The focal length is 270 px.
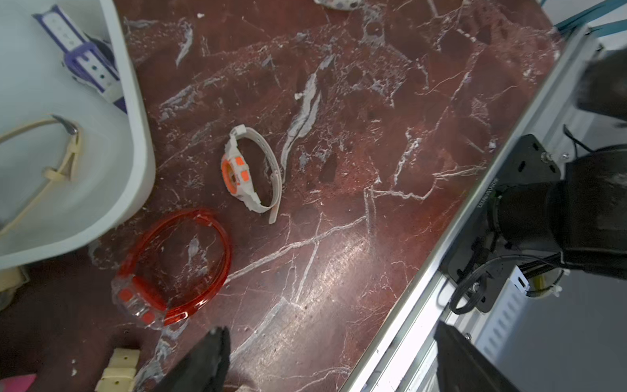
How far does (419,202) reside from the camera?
10.64 inches

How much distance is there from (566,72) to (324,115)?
0.367 meters

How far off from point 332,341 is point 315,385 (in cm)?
3.6

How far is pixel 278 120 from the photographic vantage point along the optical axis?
239mm

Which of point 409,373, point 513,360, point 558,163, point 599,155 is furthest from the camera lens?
point 558,163

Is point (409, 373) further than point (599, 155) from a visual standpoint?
Yes

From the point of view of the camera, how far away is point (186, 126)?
0.220 metres

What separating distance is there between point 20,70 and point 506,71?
46.4 centimetres

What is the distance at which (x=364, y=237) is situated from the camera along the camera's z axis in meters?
0.252

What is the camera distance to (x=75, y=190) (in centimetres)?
19.7

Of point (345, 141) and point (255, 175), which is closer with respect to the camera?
point (255, 175)

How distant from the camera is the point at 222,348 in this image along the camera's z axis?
94mm

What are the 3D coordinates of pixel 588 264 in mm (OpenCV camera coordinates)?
(201, 47, 182)

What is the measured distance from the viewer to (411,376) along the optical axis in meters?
0.254

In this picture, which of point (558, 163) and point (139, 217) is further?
point (558, 163)

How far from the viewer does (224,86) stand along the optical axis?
0.751 feet

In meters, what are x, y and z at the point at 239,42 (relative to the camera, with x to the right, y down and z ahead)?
(-0.064, -0.127, 0.234)

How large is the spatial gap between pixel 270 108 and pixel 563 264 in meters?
0.277

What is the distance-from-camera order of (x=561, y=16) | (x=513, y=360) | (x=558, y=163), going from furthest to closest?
(x=561, y=16) > (x=558, y=163) > (x=513, y=360)

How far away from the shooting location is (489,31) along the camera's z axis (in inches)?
12.27

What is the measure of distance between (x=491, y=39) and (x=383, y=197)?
0.805 feet

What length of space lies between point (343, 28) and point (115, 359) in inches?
12.20

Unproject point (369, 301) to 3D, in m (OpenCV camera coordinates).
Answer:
(0.053, 0.092, 0.249)
